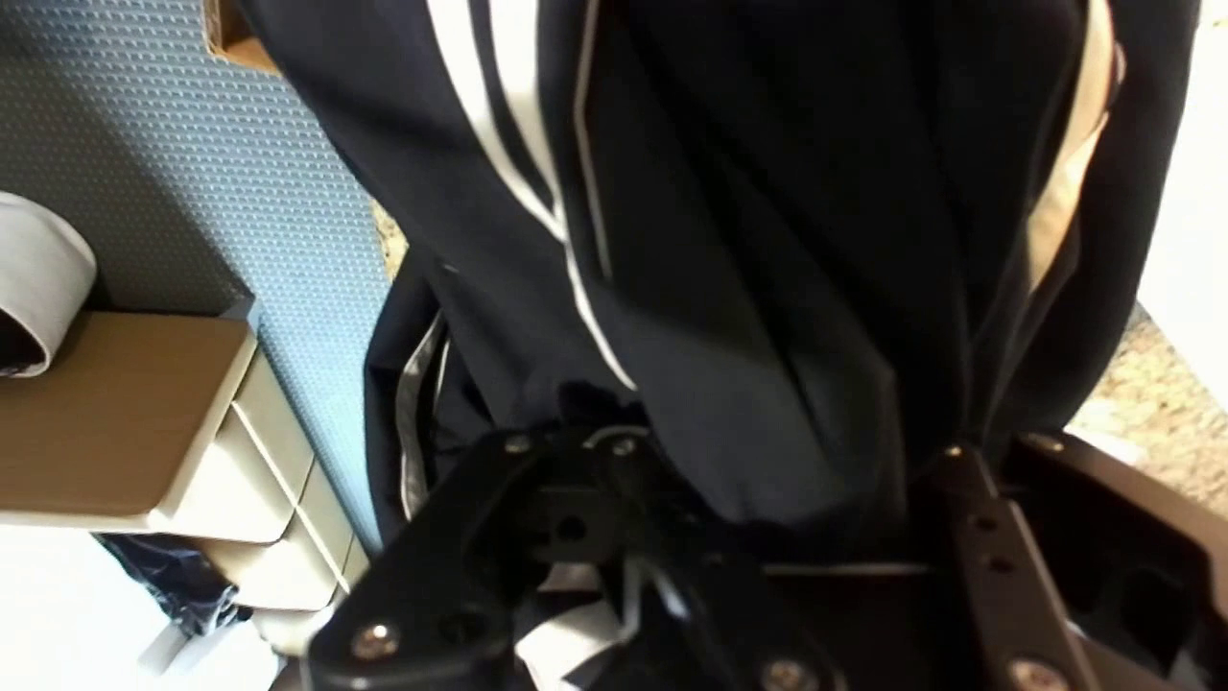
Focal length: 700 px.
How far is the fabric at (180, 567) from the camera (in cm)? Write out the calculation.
Physical span ~ 25.5 cm
Edge pixels: (151, 596), (198, 550)
Apparent span = sqrt((198 - 151)**2 + (596 - 550)**2) = 66 px
Distance from the camera = focal length * physical span / apparent span = 700 * 25.5 / 66 = 270.5 cm
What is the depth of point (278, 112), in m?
1.658
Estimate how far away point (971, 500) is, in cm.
10.3
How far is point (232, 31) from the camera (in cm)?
33.2
